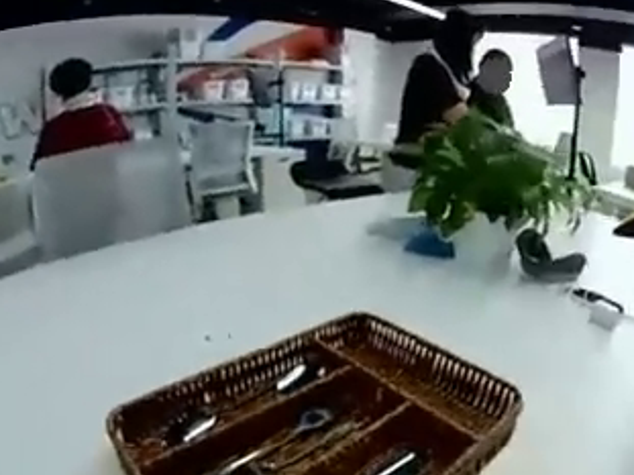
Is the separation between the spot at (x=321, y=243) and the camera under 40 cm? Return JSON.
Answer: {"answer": false}
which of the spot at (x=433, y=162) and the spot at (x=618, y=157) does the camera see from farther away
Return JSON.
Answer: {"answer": "spot at (x=618, y=157)"}
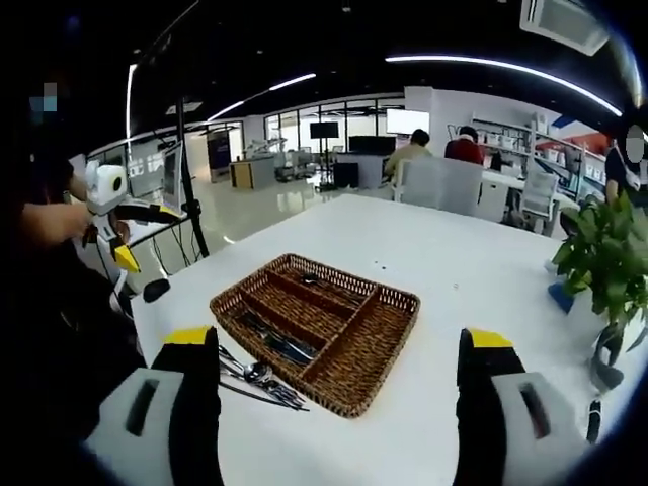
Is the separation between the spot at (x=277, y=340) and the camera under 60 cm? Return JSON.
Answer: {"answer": true}
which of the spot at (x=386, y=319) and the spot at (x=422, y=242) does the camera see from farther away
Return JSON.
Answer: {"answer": "spot at (x=422, y=242)"}
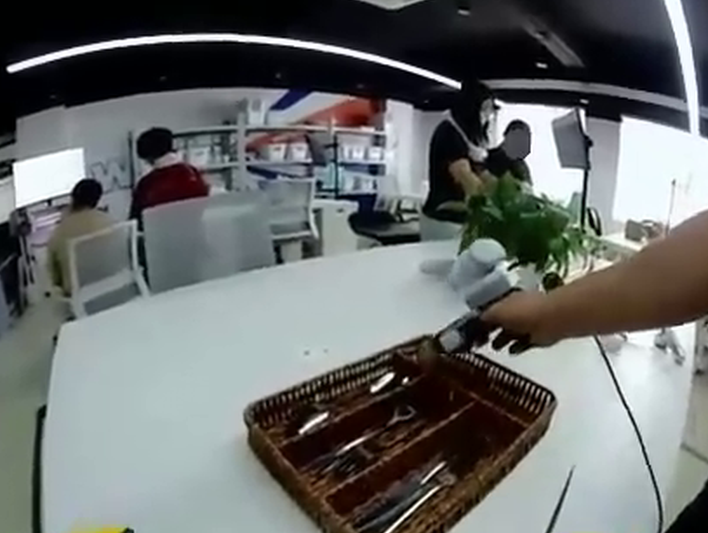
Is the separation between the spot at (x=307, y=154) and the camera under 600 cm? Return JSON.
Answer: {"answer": true}
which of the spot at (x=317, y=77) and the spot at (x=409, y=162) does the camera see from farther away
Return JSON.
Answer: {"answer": "spot at (x=409, y=162)"}
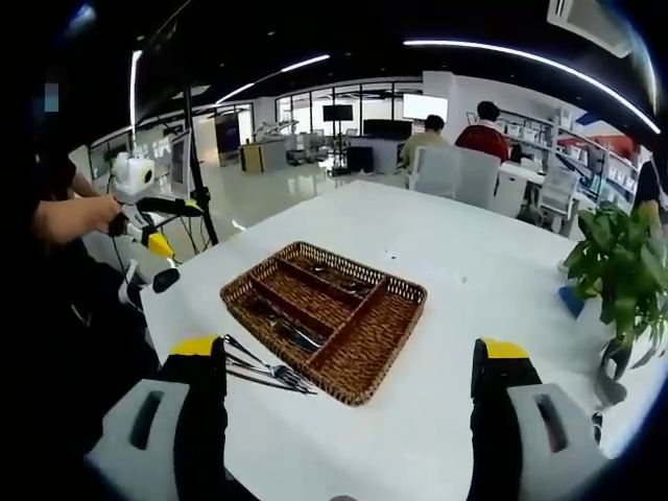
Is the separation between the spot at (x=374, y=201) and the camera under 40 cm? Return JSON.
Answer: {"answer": false}
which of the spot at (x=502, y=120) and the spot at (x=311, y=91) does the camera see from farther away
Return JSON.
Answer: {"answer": "spot at (x=311, y=91)"}
